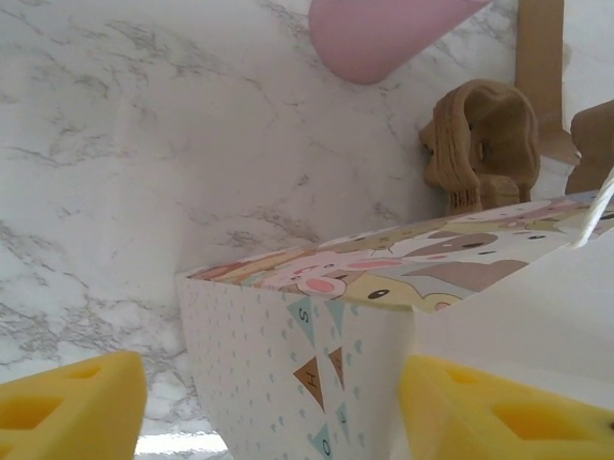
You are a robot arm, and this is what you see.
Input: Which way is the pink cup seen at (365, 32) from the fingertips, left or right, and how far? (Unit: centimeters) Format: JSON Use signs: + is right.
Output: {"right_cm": 7.3}
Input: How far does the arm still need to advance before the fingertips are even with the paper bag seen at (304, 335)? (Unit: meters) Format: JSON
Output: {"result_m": 0.028}
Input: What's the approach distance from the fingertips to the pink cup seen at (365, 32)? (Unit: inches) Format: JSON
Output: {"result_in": 12.7}
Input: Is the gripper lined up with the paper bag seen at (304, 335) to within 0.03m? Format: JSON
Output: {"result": true}
